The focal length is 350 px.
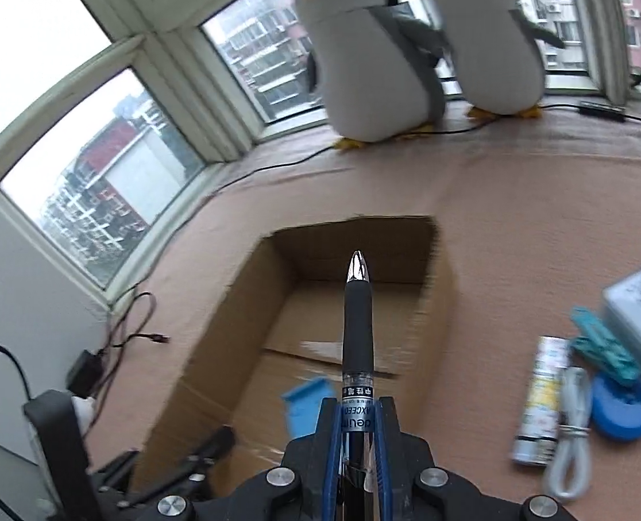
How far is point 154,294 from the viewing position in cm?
51.2

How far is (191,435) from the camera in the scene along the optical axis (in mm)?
244

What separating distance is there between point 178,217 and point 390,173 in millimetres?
445

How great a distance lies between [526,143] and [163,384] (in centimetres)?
49.1

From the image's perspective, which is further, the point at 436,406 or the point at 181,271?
the point at 181,271

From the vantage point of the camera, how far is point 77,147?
53.7 centimetres

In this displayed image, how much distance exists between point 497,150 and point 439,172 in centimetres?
7.5

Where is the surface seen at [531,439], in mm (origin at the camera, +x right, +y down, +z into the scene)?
(114, 93, 148)

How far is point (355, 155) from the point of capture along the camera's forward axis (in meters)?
0.490

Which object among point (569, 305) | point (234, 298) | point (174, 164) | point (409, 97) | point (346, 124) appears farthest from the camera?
point (174, 164)

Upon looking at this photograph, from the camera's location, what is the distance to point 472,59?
0.354 meters

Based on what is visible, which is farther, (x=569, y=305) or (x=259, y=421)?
(x=259, y=421)

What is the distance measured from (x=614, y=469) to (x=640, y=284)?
0.369ft

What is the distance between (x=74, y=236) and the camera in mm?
546

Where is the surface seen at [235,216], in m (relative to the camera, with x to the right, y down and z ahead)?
(-0.132, -0.071, 0.543)

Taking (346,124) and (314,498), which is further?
(346,124)

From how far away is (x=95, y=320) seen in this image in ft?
1.668

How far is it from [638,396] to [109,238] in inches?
30.12

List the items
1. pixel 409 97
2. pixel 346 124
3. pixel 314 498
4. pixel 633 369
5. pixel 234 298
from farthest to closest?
pixel 346 124
pixel 409 97
pixel 234 298
pixel 633 369
pixel 314 498

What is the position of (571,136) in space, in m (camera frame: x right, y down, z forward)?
(0.279, -0.156, 0.315)

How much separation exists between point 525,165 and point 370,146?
232 mm

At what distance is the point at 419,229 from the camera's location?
0.234m

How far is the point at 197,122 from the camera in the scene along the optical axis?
27.36 inches
